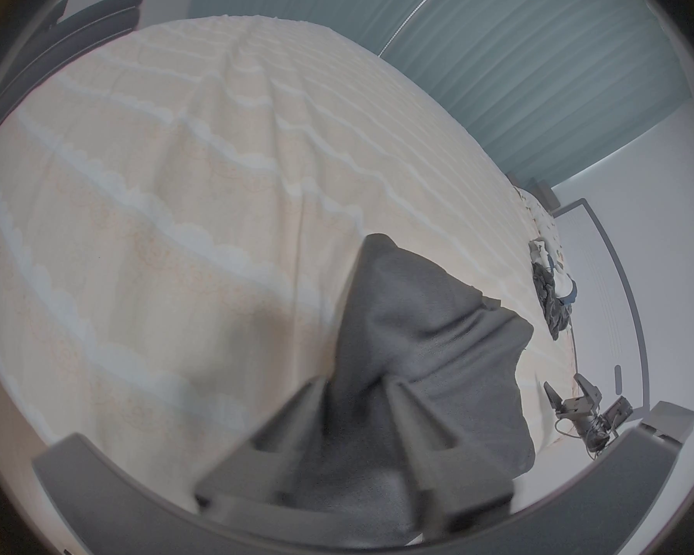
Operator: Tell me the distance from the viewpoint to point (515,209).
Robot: about 710 mm
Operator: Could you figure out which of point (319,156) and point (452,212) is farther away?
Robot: point (452,212)
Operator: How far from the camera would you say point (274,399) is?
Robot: about 92 mm
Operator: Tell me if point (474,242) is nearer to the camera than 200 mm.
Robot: no
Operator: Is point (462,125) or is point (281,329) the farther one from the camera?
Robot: point (462,125)
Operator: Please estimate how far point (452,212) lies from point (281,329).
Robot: about 286 mm
